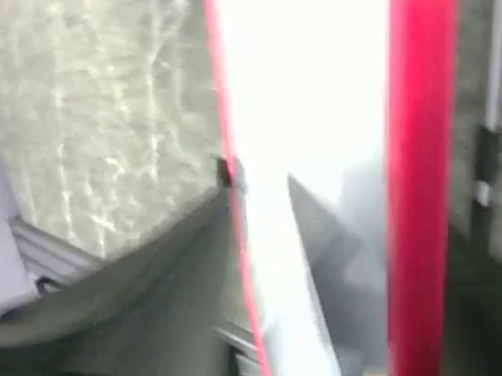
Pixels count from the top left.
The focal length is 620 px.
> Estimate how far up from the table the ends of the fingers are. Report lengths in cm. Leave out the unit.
14.4
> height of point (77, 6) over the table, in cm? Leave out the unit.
0.0
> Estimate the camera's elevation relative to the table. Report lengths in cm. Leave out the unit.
23.8
